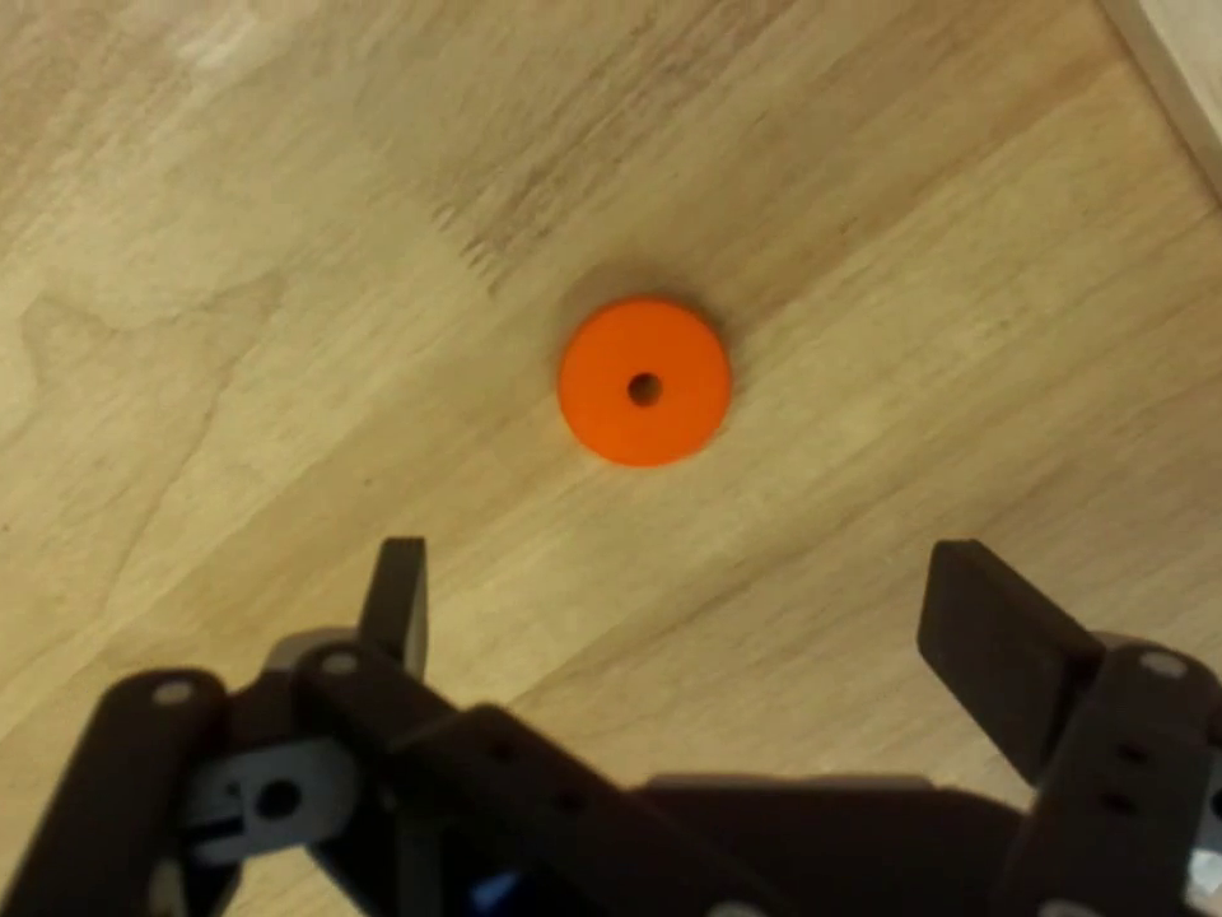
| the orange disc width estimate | 36mm |
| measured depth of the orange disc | 194mm |
